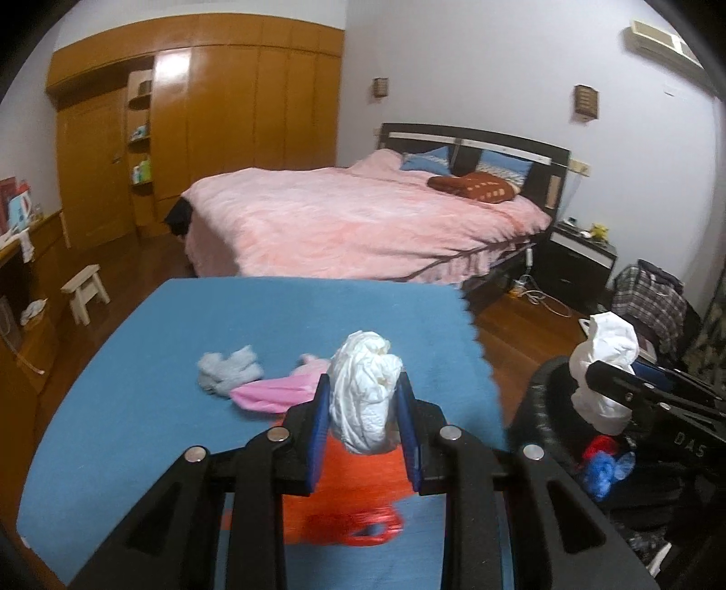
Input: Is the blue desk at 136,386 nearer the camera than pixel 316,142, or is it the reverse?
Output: the blue desk at 136,386
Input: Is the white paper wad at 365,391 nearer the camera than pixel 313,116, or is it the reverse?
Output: the white paper wad at 365,391
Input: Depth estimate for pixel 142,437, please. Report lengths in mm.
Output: about 203mm
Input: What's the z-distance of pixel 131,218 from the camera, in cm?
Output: about 221.9cm
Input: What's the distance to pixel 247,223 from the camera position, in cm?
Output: about 63.9cm
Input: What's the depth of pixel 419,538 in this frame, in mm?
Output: about 162mm
